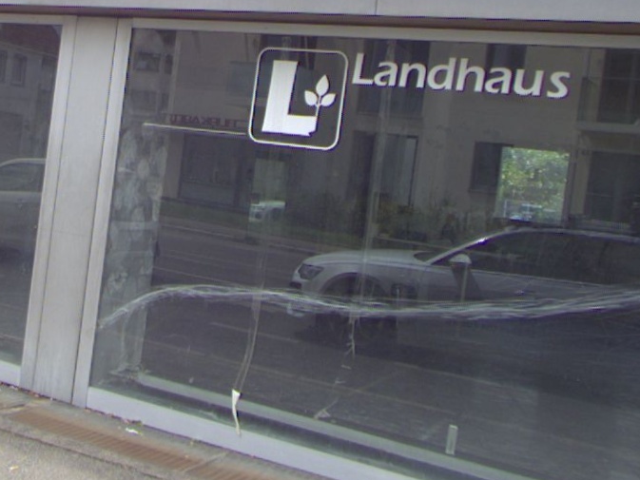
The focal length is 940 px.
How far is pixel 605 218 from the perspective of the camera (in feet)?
49.3

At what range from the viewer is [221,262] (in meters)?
14.8

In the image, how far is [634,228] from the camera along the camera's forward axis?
14963 mm

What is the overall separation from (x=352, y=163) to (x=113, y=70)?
5.20 metres

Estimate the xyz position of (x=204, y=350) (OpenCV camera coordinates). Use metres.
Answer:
(-0.91, 0.83, 7.40)

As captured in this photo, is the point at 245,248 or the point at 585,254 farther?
the point at 245,248

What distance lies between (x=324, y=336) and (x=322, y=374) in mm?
1701

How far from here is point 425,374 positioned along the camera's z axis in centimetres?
793

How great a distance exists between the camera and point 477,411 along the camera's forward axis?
6.94 meters

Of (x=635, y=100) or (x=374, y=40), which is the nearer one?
(x=374, y=40)

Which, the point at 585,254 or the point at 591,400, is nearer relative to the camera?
the point at 591,400

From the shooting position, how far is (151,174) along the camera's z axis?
588 centimetres

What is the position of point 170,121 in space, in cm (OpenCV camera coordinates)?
(-97, -74, 606)

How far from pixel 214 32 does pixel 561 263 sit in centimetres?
1089

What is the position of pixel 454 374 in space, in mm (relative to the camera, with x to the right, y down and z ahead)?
(1021, 1038, 8154)

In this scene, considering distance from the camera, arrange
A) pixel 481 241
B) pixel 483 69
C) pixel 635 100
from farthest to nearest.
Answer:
1. pixel 635 100
2. pixel 481 241
3. pixel 483 69

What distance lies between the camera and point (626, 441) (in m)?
6.84

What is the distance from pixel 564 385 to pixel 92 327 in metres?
4.54

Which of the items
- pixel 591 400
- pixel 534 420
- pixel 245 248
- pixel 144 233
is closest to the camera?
pixel 144 233

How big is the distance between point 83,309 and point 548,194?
11.0 metres

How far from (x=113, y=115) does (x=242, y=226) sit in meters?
12.6

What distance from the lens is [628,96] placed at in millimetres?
14890

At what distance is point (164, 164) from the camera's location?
601 centimetres
